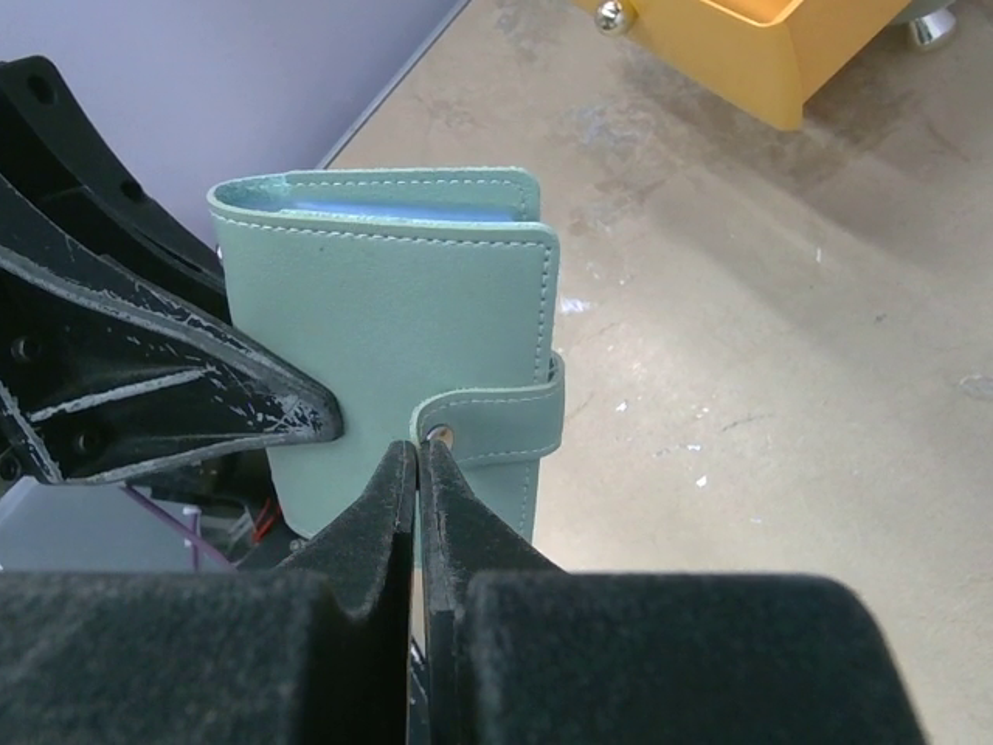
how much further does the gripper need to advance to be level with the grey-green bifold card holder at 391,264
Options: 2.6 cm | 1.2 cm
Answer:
2.6 cm
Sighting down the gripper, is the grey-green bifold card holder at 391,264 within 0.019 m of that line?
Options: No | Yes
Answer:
No
